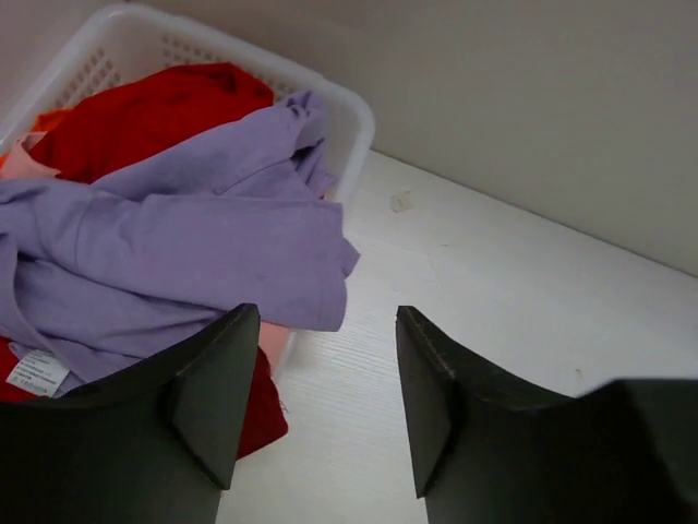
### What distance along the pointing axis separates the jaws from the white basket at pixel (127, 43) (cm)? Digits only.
31.9

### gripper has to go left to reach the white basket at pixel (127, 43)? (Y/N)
Y.

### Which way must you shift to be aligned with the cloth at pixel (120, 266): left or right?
left

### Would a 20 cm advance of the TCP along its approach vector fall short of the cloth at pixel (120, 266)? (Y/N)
N.

